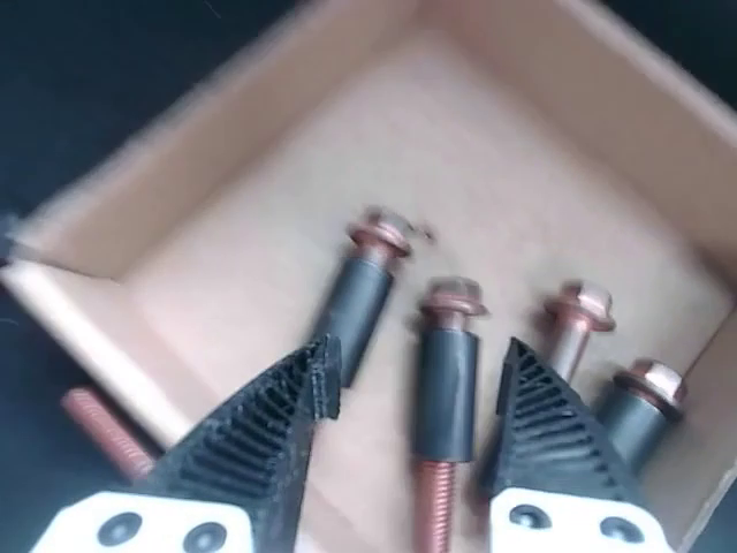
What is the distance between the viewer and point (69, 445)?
5.99 inches

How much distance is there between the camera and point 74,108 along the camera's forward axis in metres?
0.17

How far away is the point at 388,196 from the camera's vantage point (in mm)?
168

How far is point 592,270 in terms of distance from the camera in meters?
0.17

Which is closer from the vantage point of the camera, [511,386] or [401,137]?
[511,386]

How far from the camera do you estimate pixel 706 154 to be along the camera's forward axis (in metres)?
0.16

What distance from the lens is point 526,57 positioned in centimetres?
17.6

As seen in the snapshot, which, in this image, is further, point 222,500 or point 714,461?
point 714,461

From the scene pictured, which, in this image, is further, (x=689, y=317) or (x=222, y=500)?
(x=689, y=317)

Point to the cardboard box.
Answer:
(232, 173)

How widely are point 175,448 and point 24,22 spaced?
0.532ft

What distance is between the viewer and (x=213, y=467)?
8.7 cm

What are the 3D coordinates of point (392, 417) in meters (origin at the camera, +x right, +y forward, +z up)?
(0.009, 0.157, -0.044)

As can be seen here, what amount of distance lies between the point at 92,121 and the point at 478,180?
0.13 metres

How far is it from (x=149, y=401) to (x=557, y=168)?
14.1 cm

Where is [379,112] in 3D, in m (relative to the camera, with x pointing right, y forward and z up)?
(0.005, 0.173, 0.052)

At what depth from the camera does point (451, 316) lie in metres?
0.15
